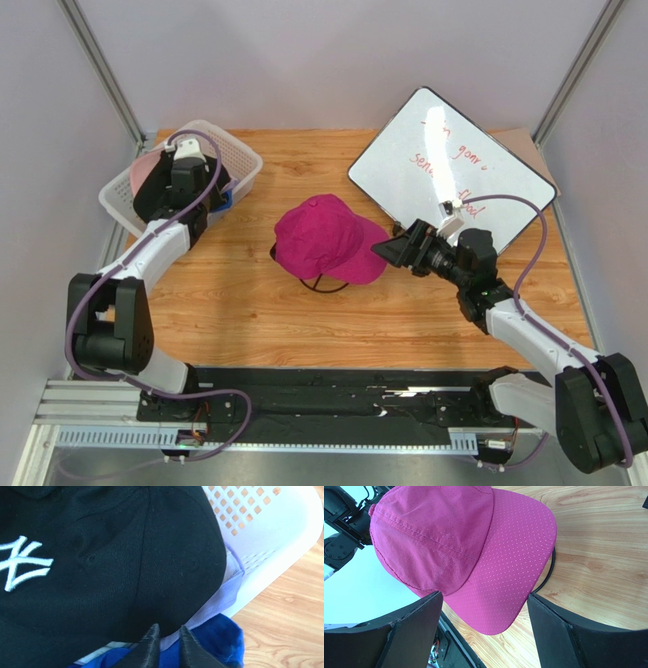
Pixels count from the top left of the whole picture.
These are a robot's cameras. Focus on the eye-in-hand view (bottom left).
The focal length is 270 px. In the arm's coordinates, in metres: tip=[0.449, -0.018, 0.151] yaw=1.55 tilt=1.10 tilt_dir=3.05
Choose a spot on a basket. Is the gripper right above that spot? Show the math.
Basket: pixel (287, 503)
Where the gripper would land: (153, 645)
Offset right in the picture ≈ 0.106 m
Offset up in the picture ≈ 0.115 m
Picture right, in the arm's axes = (cos(yaw), sin(yaw)) = (cos(1.55), sin(1.55)) = (0.021, 1.000)
Picture up, in the arm's axes = (-sin(yaw), cos(yaw)) = (-1.000, 0.021)
Move = offset right × picture right + offset up × picture up = 0.106 × (0.021, 1.000) + 0.115 × (-1.000, 0.021) = (-0.113, 0.108) m
New position = tip + move = (0.449, -0.018) + (-0.113, 0.108) = (0.336, 0.090) m
Distance to move = √((-0.113)² + 0.108²) = 0.156 m
Lined up (within 0.02 m)? 0.156 ≥ 0.02, so no
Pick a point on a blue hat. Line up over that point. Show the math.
Blue hat: pixel (212, 643)
Where the gripper would land: (153, 645)
Offset right in the picture ≈ 0.026 m
Offset up in the picture ≈ -0.005 m
Picture right, in the arm's axes = (cos(yaw), sin(yaw)) = (cos(1.55), sin(1.55)) = (0.021, 1.000)
Picture up, in the arm's axes = (-sin(yaw), cos(yaw)) = (-1.000, 0.021)
Move = offset right × picture right + offset up × picture up = 0.026 × (0.021, 1.000) + (-0.005) × (-1.000, 0.021) = (0.006, 0.026) m
New position = tip + move = (0.449, -0.018) + (0.006, 0.026) = (0.455, 0.008) m
Distance to move = √(0.006² + 0.026²) = 0.027 m
Lined up before the move (within 0.02 m)? 0.027 ≥ 0.02, so no
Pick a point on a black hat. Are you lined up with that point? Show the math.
Black hat: pixel (45, 553)
Where the gripper would land: (153, 645)
Offset right in the picture ≈ -0.075 m
Offset up in the picture ≈ 0.048 m
Picture right, in the arm's axes = (cos(yaw), sin(yaw)) = (cos(1.55), sin(1.55)) = (0.021, 1.000)
Picture up, in the arm's axes = (-sin(yaw), cos(yaw)) = (-1.000, 0.021)
Move = offset right × picture right + offset up × picture up = -0.075 × (0.021, 1.000) + 0.048 × (-1.000, 0.021) = (-0.050, -0.074) m
New position = tip + move = (0.449, -0.018) + (-0.050, -0.074) = (0.399, -0.092) m
Distance to move = √((-0.050)² + (-0.074)²) = 0.089 m
Lined up (within 0.02 m)? 0.089 ≥ 0.02, so no
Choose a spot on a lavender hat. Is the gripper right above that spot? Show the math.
Lavender hat: pixel (225, 593)
Where the gripper would land: (153, 645)
Offset right in the picture ≈ 0.038 m
Offset up in the picture ≈ 0.028 m
Picture right, in the arm's axes = (cos(yaw), sin(yaw)) = (cos(1.55), sin(1.55)) = (0.021, 1.000)
Picture up, in the arm's axes = (-sin(yaw), cos(yaw)) = (-1.000, 0.021)
Move = offset right × picture right + offset up × picture up = 0.038 × (0.021, 1.000) + 0.028 × (-1.000, 0.021) = (-0.027, 0.039) m
New position = tip + move = (0.449, -0.018) + (-0.027, 0.039) = (0.422, 0.021) m
Distance to move = √((-0.027)² + 0.039²) = 0.047 m
Lined up (within 0.02 m)? 0.047 ≥ 0.02, so no
